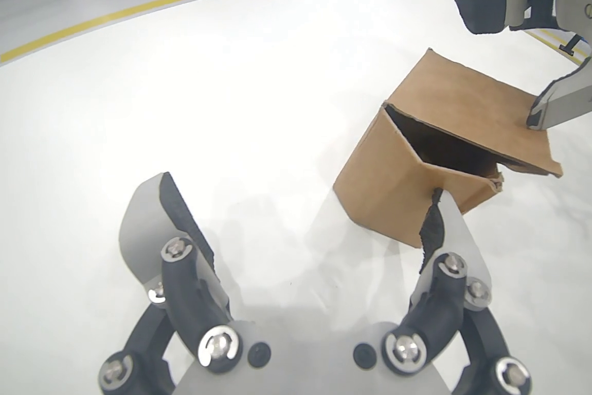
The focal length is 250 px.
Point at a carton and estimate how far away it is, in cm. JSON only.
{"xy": [446, 129], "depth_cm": 11.1}
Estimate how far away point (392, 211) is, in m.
0.145
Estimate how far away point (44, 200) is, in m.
0.140
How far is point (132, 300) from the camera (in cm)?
12.3
